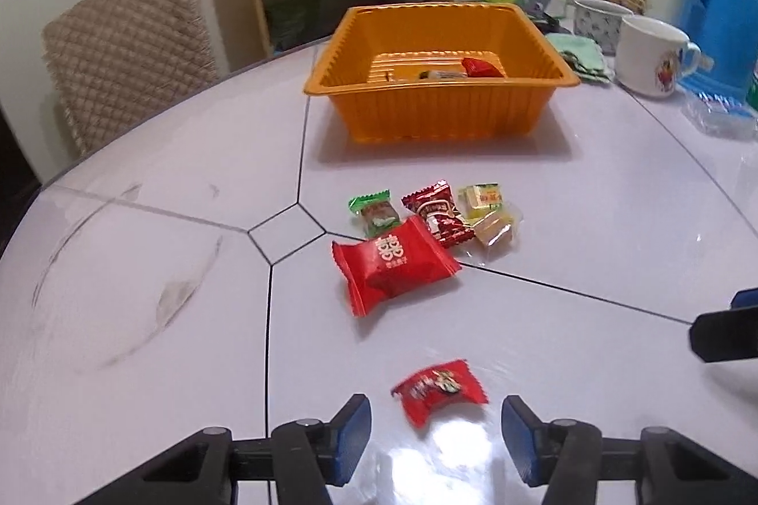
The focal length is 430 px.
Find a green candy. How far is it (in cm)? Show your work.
Location: (375, 213)
Opposite edges: (357, 220), (392, 206)
Size in the image = sqrt((392 - 357)^2 + (220 - 206)^2) = 38 px
Physical size ≈ 2.5 cm
Distance from the camera = focal length * physical size / size in the image = 430 * 2.5 / 38 = 28.3 cm
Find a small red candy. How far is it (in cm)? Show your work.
Location: (441, 399)
Opposite edges: (402, 406), (476, 378)
Size in the image = sqrt((476 - 402)^2 + (406 - 378)^2) = 79 px
Physical size ≈ 3.8 cm
Distance from the camera = focal length * physical size / size in the image = 430 * 3.8 / 79 = 20.7 cm
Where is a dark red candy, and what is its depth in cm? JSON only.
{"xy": [438, 213], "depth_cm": 26.7}
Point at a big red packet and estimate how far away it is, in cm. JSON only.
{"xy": [392, 267], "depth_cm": 22.9}
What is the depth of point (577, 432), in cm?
9.8
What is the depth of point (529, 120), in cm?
33.6
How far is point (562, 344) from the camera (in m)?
0.23
